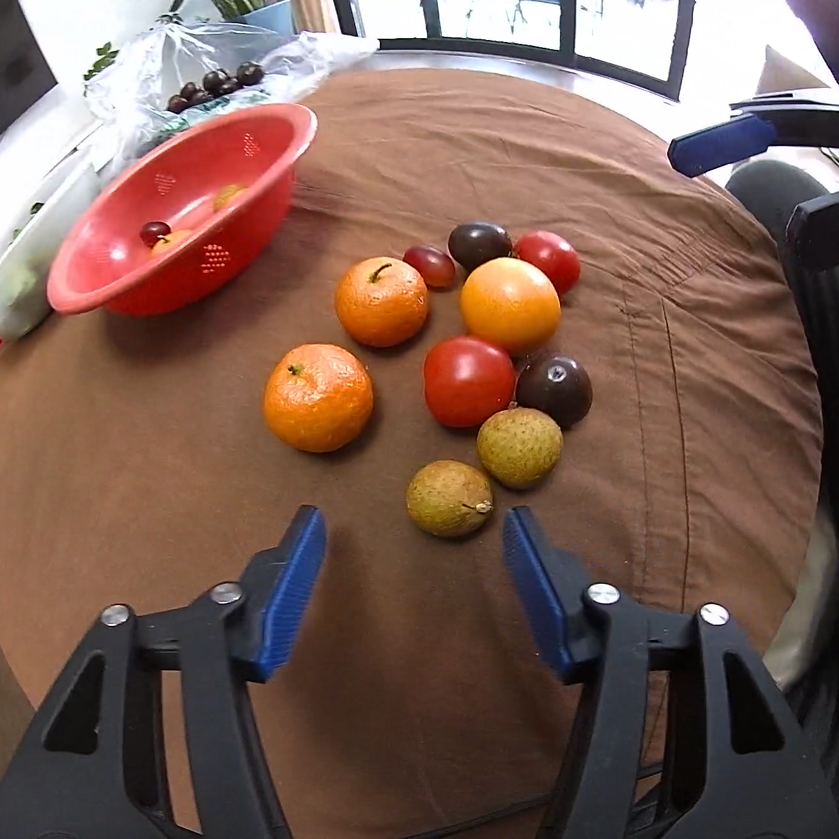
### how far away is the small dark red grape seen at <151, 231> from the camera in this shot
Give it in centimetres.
Approx. 22.8 cm.

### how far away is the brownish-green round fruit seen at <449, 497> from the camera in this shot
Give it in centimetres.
Approx. 12.1 cm.

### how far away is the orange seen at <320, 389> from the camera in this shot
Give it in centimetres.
Approx. 13.2 cm.

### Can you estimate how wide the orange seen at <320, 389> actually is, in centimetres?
Approx. 3.9 cm.

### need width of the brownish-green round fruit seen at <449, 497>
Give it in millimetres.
Approx. 28 mm.

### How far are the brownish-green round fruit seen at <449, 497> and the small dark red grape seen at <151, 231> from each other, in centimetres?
Approx. 28.4 cm.

